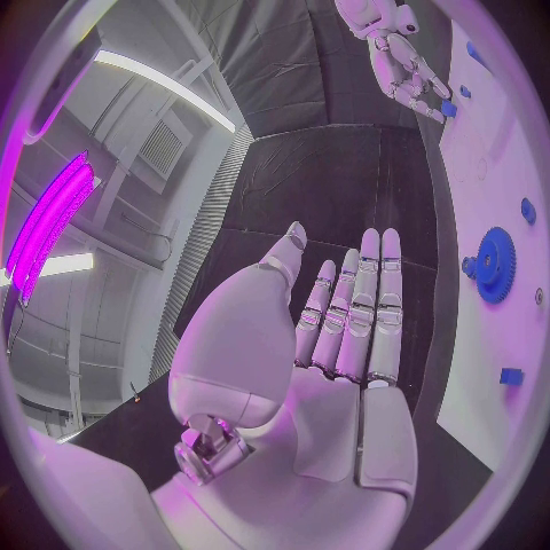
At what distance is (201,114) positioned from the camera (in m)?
1.570

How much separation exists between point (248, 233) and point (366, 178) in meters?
0.744

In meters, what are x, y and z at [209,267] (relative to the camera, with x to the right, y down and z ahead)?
(-0.474, -0.053, 1.017)

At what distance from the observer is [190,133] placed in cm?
159.5

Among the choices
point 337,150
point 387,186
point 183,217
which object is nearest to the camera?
point 387,186

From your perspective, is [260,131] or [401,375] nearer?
[401,375]

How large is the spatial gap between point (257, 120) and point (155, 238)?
1494 millimetres

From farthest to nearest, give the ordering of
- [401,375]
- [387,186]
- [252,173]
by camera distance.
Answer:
[252,173]
[387,186]
[401,375]

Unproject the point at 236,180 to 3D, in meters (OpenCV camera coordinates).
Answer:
(-0.348, -0.658, 1.203)

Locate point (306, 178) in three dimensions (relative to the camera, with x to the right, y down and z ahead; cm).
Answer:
(17.9, -49.0, 88.1)

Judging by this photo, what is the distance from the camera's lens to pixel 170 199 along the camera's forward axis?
5.052 ft

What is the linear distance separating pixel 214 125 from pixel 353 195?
7.085 ft

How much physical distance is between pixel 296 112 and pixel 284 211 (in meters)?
0.738

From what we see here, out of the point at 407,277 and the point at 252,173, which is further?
the point at 252,173

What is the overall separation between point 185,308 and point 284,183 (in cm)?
98.1

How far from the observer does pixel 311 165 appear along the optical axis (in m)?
0.897

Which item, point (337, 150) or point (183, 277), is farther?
point (183, 277)

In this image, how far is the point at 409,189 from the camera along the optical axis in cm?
57.6

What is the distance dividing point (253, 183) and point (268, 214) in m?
0.319

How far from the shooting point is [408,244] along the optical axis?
0.538 metres

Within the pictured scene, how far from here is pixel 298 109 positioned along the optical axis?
93.3 centimetres

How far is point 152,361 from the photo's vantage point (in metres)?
1.091

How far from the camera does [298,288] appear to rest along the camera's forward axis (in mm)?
717
